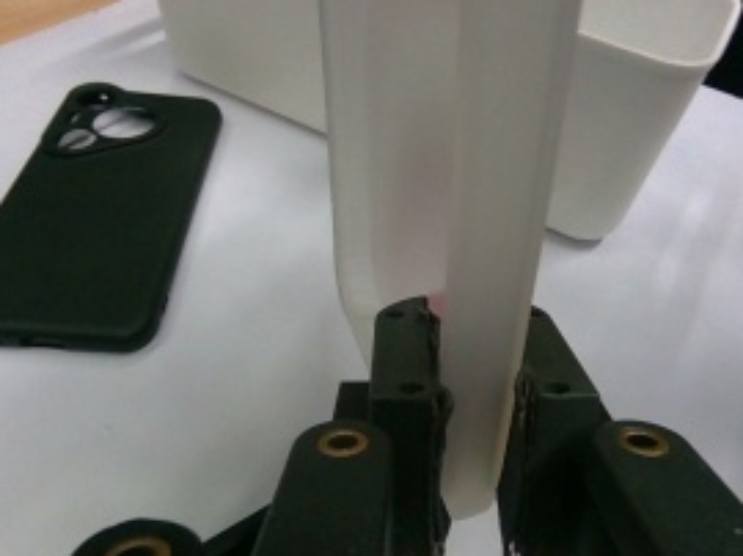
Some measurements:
Operator: What's the grasp width for the black phone case at 78,224? [m]
Robot: 0.077 meters.
